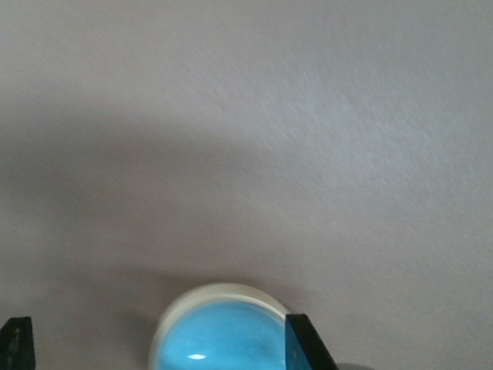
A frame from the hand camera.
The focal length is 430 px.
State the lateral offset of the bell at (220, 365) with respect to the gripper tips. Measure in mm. right by 22
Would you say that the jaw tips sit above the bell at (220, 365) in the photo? yes
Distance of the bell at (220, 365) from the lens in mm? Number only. 149
